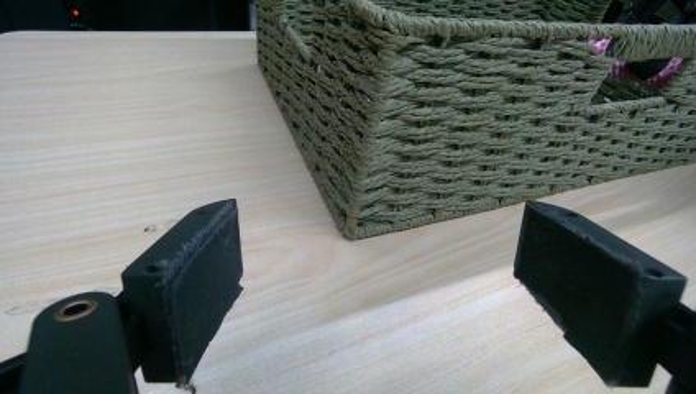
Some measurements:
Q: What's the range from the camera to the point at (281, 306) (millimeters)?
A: Roughly 180 mm.
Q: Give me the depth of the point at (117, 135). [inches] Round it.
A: It's 10 in away.
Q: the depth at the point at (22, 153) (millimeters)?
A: 234 mm.
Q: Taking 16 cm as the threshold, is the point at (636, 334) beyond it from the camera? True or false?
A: false
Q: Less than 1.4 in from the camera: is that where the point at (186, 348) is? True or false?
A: false
